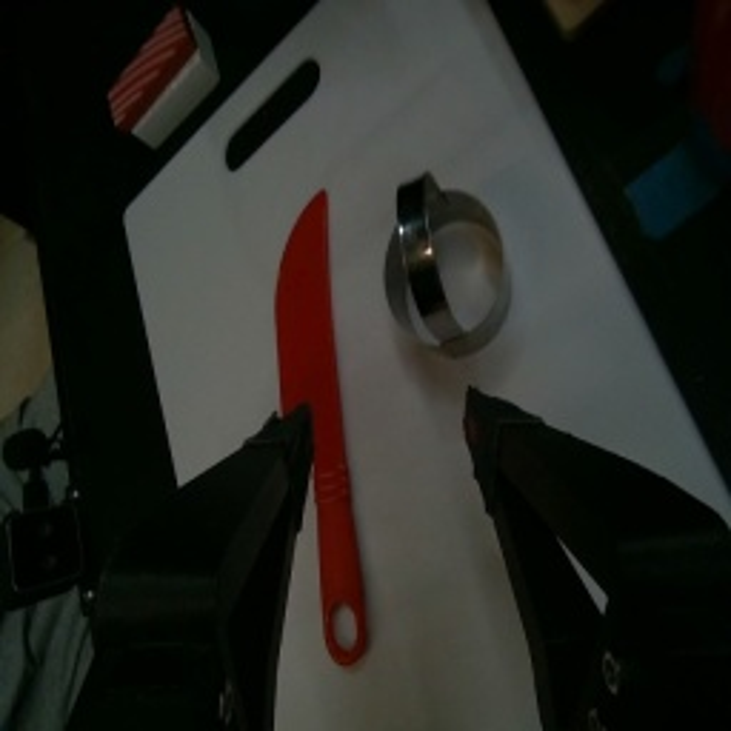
- Okay, pixel (147, 392) versus pixel (207, 629): which one's closer to the camera?
- pixel (207, 629)
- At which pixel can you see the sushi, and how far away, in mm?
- I don't see the sushi anywhere in the frame.
- What distance is pixel (569, 415) from the camera at?
- 187 millimetres
- Which of the cutting board near (586, 215) and pixel (121, 315) is at the greater distance from the camera?
- pixel (121, 315)
